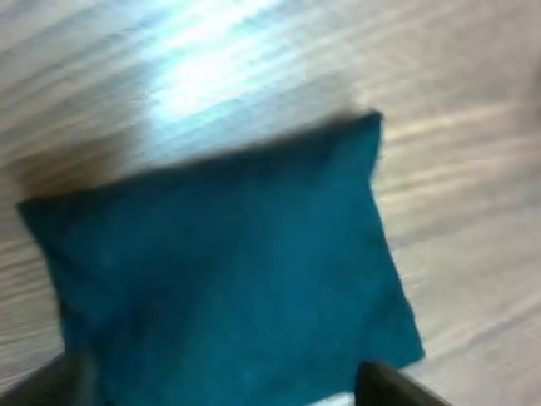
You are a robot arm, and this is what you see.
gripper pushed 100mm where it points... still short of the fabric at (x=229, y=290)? Yes
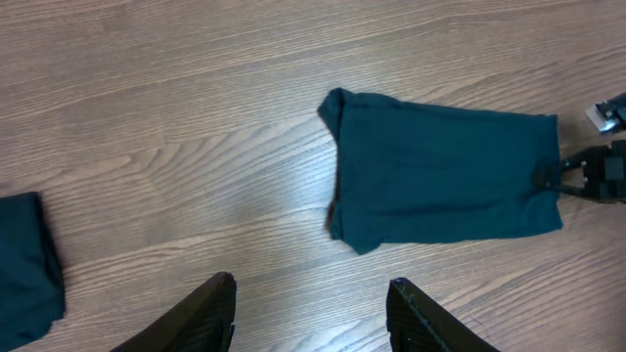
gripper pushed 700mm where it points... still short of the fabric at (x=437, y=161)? No
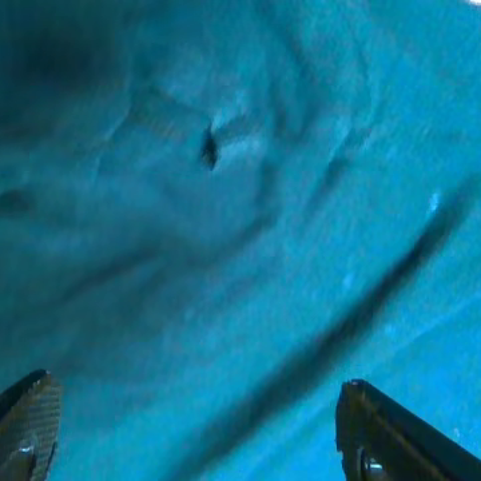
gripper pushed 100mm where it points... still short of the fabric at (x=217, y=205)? No
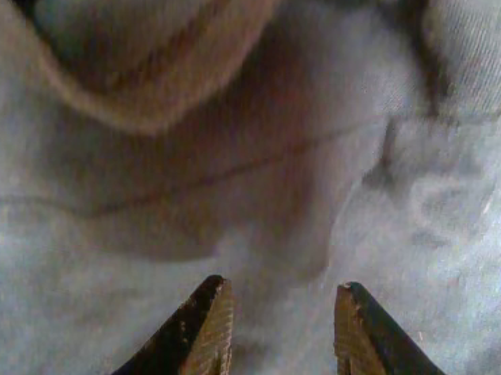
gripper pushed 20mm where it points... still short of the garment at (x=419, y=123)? Yes
